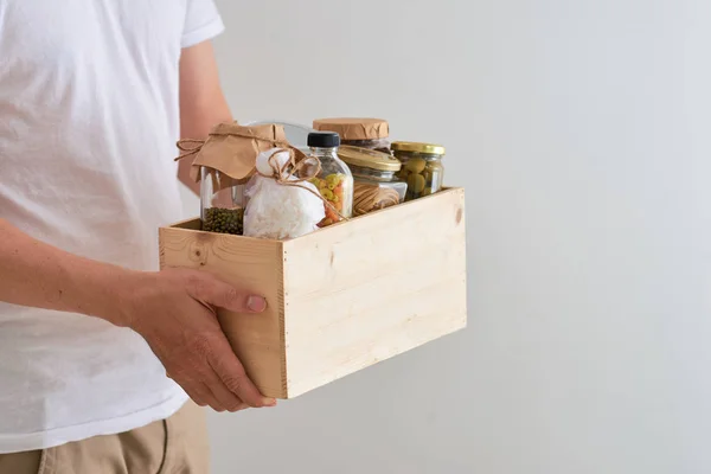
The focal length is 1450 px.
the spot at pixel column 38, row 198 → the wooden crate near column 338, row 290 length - 0.4 m
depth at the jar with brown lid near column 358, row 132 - 1.7 m
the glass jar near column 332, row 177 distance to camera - 1.6 m
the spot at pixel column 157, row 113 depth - 1.8 m
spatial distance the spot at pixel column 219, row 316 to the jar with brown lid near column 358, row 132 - 0.3 m
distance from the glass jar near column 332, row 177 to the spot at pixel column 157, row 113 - 0.3 m
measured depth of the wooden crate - 1.6 m
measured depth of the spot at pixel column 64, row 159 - 1.7 m
